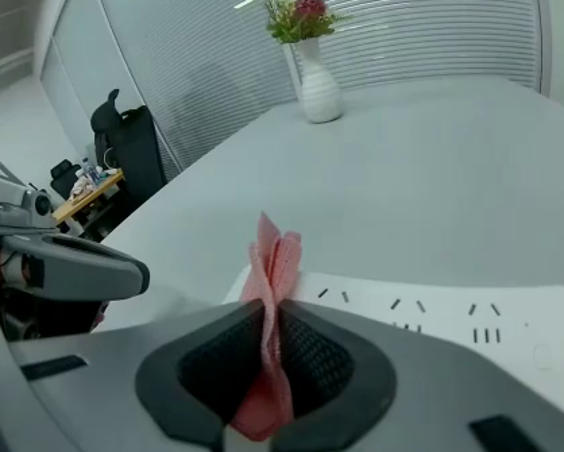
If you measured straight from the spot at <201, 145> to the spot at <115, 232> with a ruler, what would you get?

About 110.7 cm.

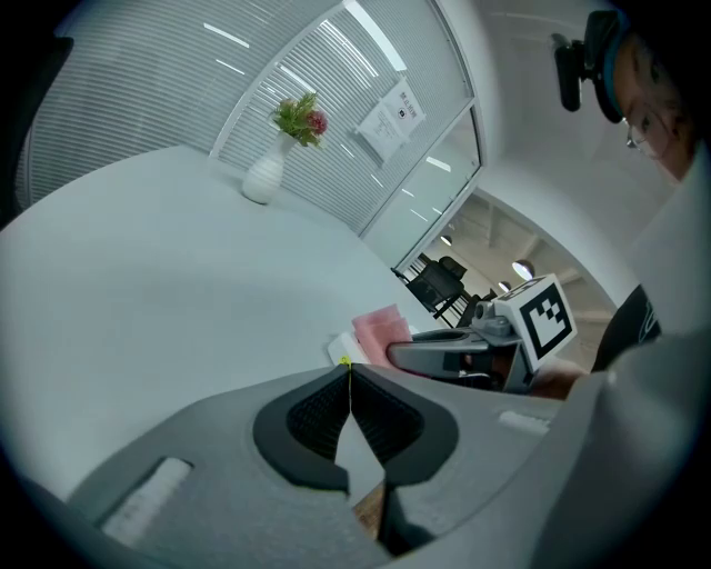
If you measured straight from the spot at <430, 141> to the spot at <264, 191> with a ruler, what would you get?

About 142.0 cm.

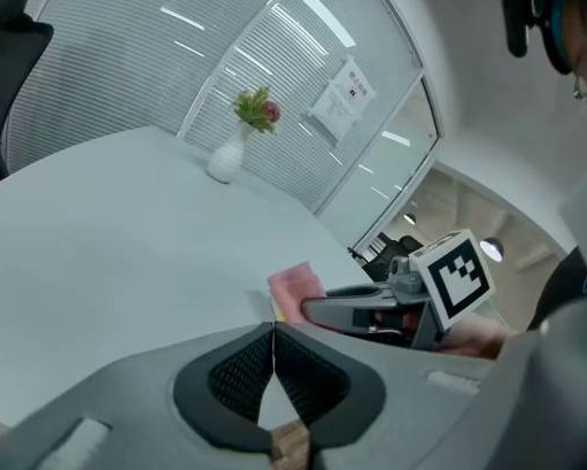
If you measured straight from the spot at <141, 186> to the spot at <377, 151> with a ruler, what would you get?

About 181.2 cm.

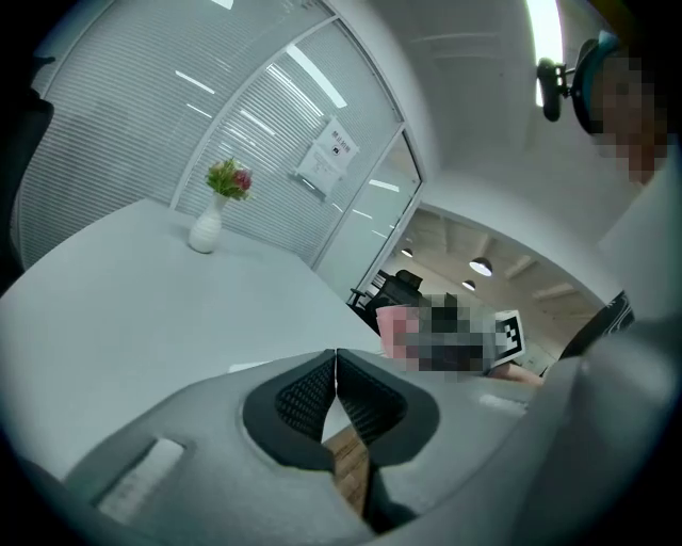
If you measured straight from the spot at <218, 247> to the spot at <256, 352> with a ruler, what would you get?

About 51.1 cm.

